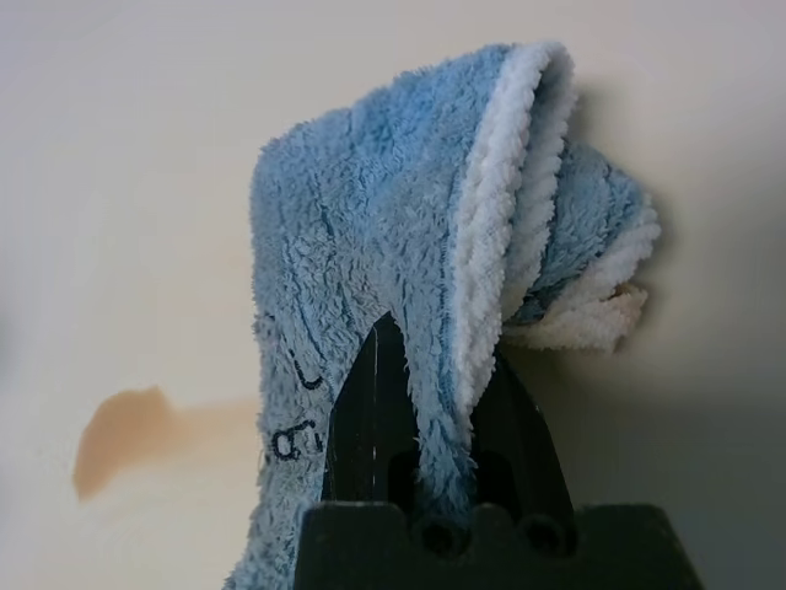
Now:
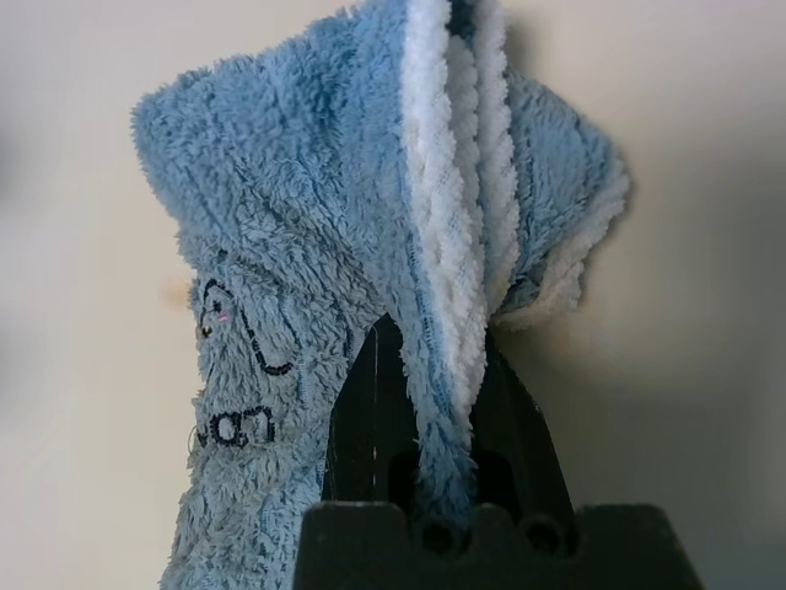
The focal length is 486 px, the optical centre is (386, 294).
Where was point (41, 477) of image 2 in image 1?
out of view
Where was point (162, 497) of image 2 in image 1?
out of view
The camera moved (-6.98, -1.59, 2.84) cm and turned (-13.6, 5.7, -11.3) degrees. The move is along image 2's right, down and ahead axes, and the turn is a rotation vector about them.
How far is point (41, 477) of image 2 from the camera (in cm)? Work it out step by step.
Same point in image 1: out of view, so can't triangulate
Depth ≈ 16.4 cm
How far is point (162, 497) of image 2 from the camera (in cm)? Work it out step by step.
Same point in image 1: out of view, so can't triangulate
Depth ≈ 14.9 cm
